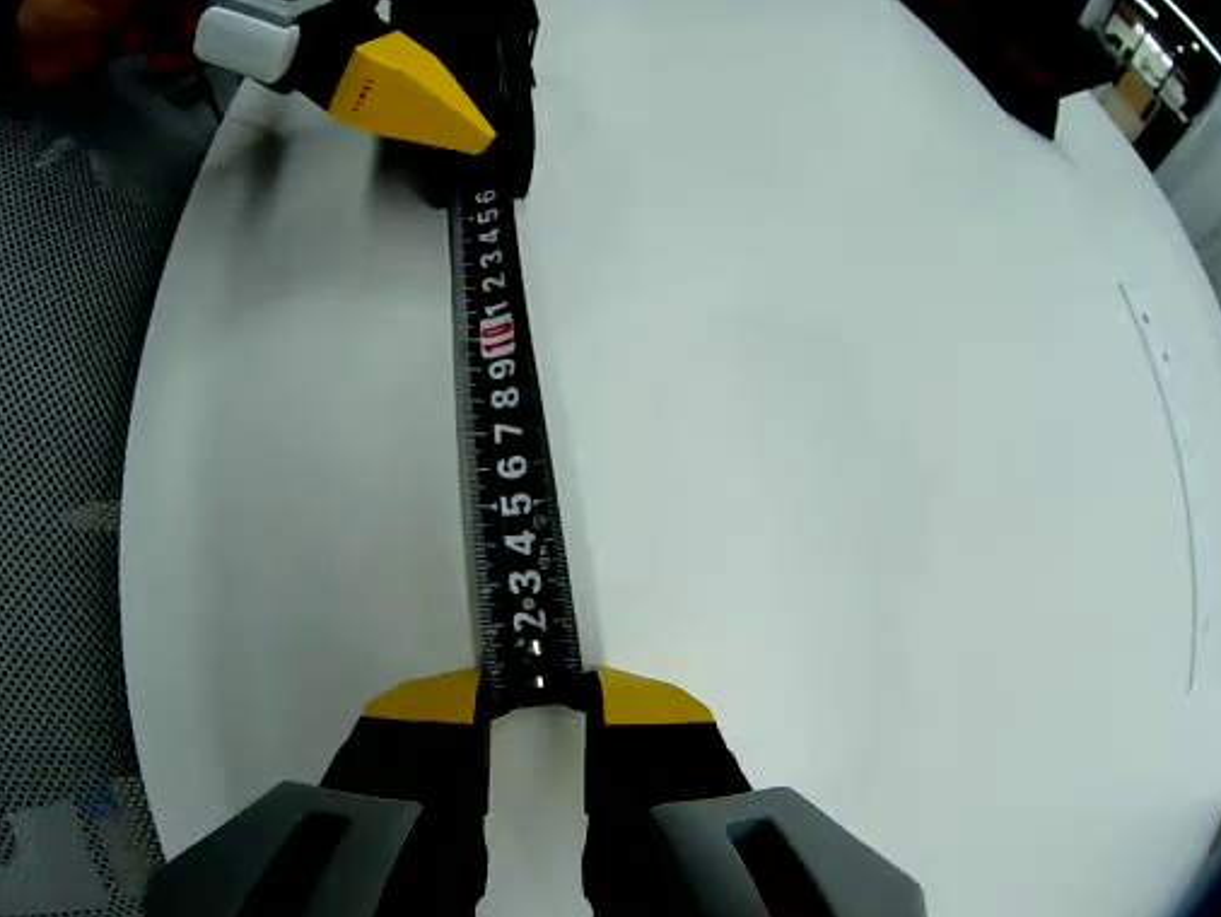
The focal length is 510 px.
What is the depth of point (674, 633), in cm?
12.9
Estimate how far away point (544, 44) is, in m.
0.21
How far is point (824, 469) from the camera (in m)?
0.14
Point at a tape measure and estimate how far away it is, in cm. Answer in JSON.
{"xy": [529, 647], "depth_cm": 10.8}
